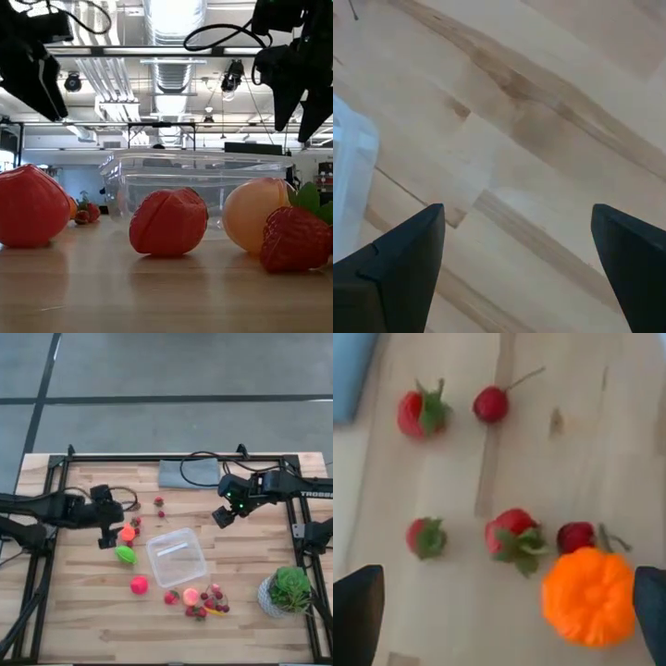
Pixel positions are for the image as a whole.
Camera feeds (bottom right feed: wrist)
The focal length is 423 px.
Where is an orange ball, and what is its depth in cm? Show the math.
Location: (588, 595)
Edge pixels: (588, 545), (588, 645)
Span in the image = 645 - 545 = 100 px
Actual span ~ 5.1 cm
Distance = focal length * actual span / span in the image = 423 * 5.1 / 100 = 21.6 cm
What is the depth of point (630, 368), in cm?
26.7
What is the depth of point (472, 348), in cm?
31.2
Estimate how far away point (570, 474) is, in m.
0.27
